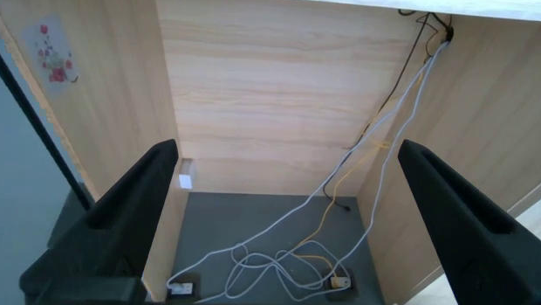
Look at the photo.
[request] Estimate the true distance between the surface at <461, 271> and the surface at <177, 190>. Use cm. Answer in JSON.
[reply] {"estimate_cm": 102.5}
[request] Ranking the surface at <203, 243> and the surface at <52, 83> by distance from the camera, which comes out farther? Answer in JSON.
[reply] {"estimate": "surface at <203, 243>"}
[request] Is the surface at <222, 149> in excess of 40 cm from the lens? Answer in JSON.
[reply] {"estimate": true}
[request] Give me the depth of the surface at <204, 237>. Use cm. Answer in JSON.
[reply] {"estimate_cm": 111.0}
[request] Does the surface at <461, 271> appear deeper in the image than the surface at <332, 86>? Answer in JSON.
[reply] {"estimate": false}
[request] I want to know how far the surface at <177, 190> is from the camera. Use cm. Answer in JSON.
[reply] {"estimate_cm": 103.8}
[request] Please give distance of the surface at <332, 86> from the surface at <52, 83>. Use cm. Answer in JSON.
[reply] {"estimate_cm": 73.7}
